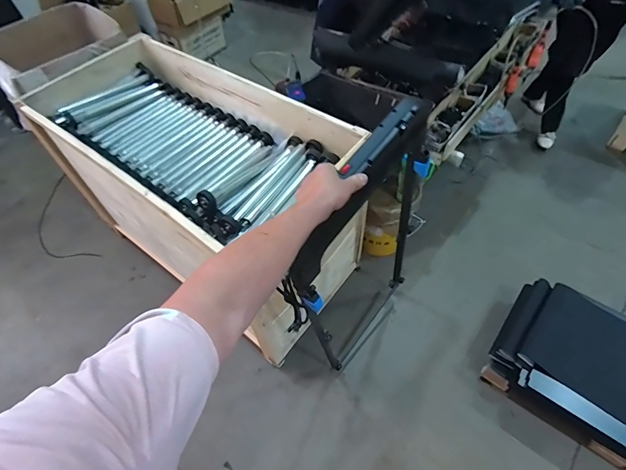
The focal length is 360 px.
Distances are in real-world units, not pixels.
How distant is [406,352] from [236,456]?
32.49 inches

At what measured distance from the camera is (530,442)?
1.34 m

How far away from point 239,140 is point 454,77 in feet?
2.76

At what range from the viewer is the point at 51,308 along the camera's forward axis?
1.89 metres

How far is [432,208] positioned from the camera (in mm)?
2092

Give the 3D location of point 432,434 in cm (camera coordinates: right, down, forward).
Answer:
(47.4, 79.2, 141.9)

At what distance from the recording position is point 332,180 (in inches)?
25.13

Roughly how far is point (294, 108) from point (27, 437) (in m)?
1.25

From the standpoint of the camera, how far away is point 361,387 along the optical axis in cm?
155.4

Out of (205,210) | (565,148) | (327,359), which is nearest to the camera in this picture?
(205,210)

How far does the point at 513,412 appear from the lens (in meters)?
1.41

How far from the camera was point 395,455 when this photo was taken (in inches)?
54.79

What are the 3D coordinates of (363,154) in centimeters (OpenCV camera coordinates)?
(9.9, -15.9, 72.0)

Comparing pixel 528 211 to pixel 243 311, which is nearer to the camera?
pixel 243 311

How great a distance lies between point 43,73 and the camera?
1.47 metres

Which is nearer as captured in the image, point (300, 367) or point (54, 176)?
point (300, 367)

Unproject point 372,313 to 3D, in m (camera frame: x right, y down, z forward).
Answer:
(0.274, 0.368, 1.667)

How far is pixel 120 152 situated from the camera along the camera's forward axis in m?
1.44

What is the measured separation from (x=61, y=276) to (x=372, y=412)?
70.63 inches

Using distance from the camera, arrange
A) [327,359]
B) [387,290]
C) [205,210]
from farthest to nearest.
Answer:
[387,290] → [327,359] → [205,210]

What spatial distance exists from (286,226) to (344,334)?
1.23 meters

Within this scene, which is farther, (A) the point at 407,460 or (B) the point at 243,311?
(A) the point at 407,460

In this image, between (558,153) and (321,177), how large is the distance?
2.25 m
